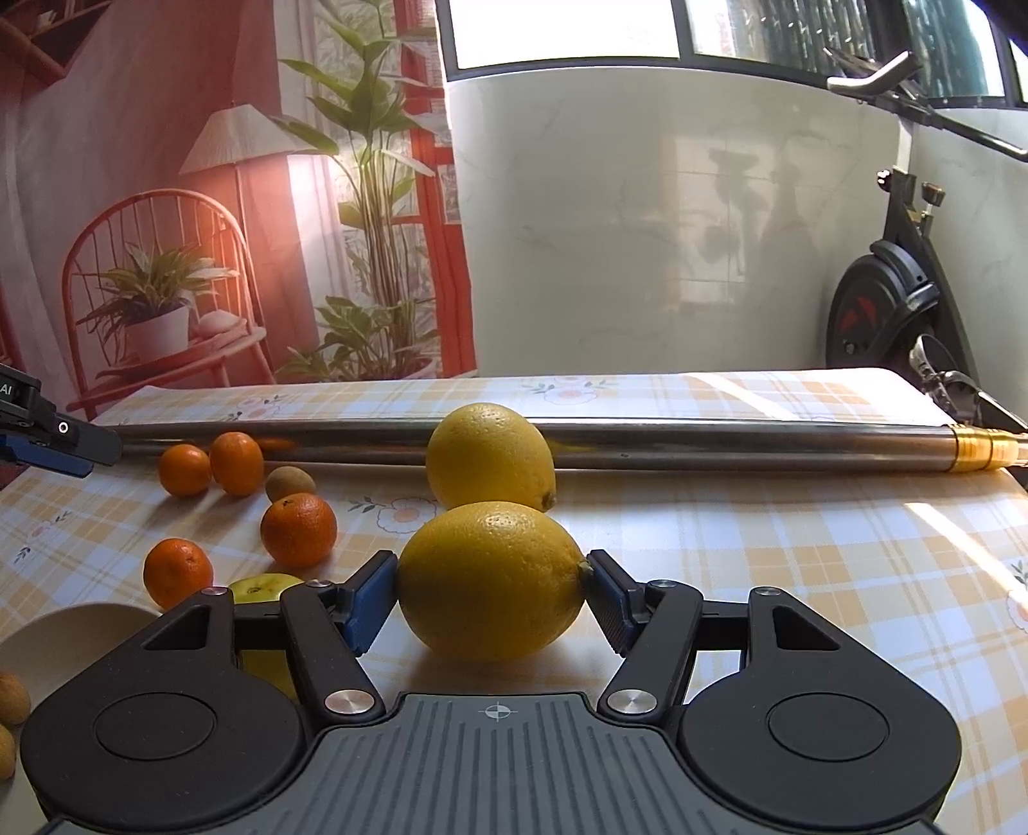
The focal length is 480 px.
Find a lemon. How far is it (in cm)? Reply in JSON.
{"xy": [487, 581], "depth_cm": 11.8}
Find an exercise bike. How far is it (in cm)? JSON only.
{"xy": [894, 314], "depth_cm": 69.0}
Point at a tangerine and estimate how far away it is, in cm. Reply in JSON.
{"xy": [297, 526], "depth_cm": 20.3}
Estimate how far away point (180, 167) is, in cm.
65.1
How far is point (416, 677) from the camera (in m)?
0.16
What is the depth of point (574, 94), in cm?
98.9
